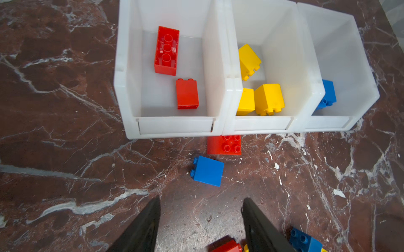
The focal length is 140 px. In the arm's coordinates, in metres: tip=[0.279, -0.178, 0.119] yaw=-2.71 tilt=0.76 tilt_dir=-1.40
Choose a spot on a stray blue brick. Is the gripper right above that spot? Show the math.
Stray blue brick: pixel (207, 172)
Spot straight below the gripper: (181, 185)
Offset right in the image ~ 0.033 m
Offset up in the image ~ 0.018 m
Image right, in the arm's axes = (cos(yaw), sin(yaw)) = (cos(-2.71), sin(-2.71)) = (-0.908, -0.418)
Image up, in the arm's axes = (-sin(yaw), cos(yaw)) = (0.418, -0.908)
Move = offset right * image right + offset up * image up = 0.033 * (-0.908, -0.418) + 0.018 * (0.418, -0.908) = (-0.022, -0.030) m
Target = tip + move = (0.279, -0.178) + (-0.022, -0.030) = (0.257, -0.208) m
Distance to move = sqrt((-0.022)**2 + (-0.030)**2) = 0.037 m
Lined up (within 0.02 m)? 0.037 >= 0.02, so no
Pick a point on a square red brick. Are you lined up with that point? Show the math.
Square red brick: pixel (227, 145)
Spot straight below the gripper: (181, 185)
Offset right in the image ~ 0.061 m
Offset up in the image ~ 0.050 m
Image right, in the arm's axes = (cos(yaw), sin(yaw)) = (cos(-2.71), sin(-2.71)) = (-0.908, -0.418)
Image up, in the arm's axes = (-sin(yaw), cos(yaw)) = (0.418, -0.908)
Move = offset right * image right + offset up * image up = 0.061 * (-0.908, -0.418) + 0.050 * (0.418, -0.908) = (-0.034, -0.071) m
Target = tip + move = (0.279, -0.178) + (-0.034, -0.071) = (0.245, -0.249) m
Distance to move = sqrt((-0.034)**2 + (-0.071)**2) = 0.079 m
Lined up (within 0.02 m)? 0.079 >= 0.02, so no
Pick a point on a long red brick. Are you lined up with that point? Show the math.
Long red brick: pixel (166, 50)
Spot straight below the gripper: (181, 185)
Offset right in the image ~ -0.031 m
Offset up in the image ~ 0.187 m
Image right, in the arm's axes = (cos(yaw), sin(yaw)) = (cos(-2.71), sin(-2.71)) = (-0.908, -0.418)
Image up, in the arm's axes = (-sin(yaw), cos(yaw)) = (0.418, -0.908)
Move = offset right * image right + offset up * image up = -0.031 * (-0.908, -0.418) + 0.187 * (0.418, -0.908) = (0.106, -0.157) m
Target = tip + move = (0.279, -0.178) + (0.106, -0.157) = (0.385, -0.335) m
Distance to move = sqrt(0.106**2 + (-0.157)**2) = 0.189 m
Lined up (within 0.02 m)? 0.189 >= 0.02, so no
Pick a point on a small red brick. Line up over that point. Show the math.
Small red brick: pixel (187, 93)
Spot straight below the gripper: (181, 185)
Offset right in the image ~ 0.003 m
Offset up in the image ~ 0.122 m
Image right, in the arm's axes = (cos(yaw), sin(yaw)) = (cos(-2.71), sin(-2.71)) = (-0.908, -0.418)
Image up, in the arm's axes = (-sin(yaw), cos(yaw)) = (0.418, -0.908)
Move = offset right * image right + offset up * image up = 0.003 * (-0.908, -0.418) + 0.122 * (0.418, -0.908) = (0.048, -0.112) m
Target = tip + move = (0.279, -0.178) + (0.048, -0.112) = (0.327, -0.290) m
Distance to move = sqrt(0.048**2 + (-0.112)**2) = 0.122 m
Lined up before the move (within 0.02 m)? 0.122 >= 0.02, so no
